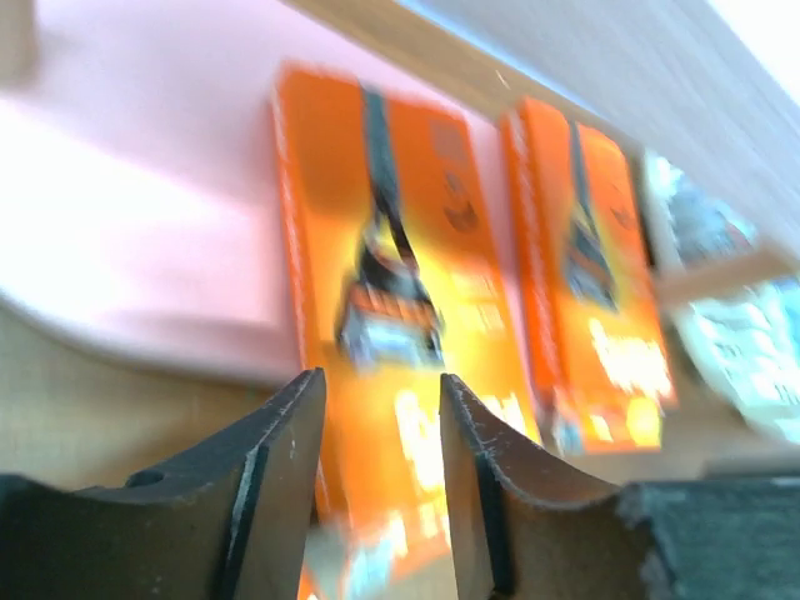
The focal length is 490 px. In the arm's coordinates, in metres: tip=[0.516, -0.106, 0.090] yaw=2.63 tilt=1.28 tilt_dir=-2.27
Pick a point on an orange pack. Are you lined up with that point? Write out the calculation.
Orange pack: pixel (601, 374)
Going straight down, the gripper lands at: (341, 399)
Gap right in the picture ~ 0.152 m
Gap up in the picture ~ 0.029 m
Picture right, in the arm's axes = (cos(yaw), sin(yaw)) = (cos(2.63), sin(2.63)) = (-0.872, 0.490)
Picture up, in the arm's axes = (-sin(yaw), cos(yaw)) = (-0.490, -0.872)
Move = gap right * picture right + gap up * picture up = 0.152 * (-0.872, 0.490) + 0.029 * (-0.490, -0.872) = (-0.147, 0.049) m
Target = tip + move = (0.516, -0.106) + (-0.147, 0.049) = (0.369, -0.057) m
Distance to move = sqrt((-0.147)**2 + 0.049**2) = 0.155 m
Lined up (within 0.02 m)? 0.155 >= 0.02, so no
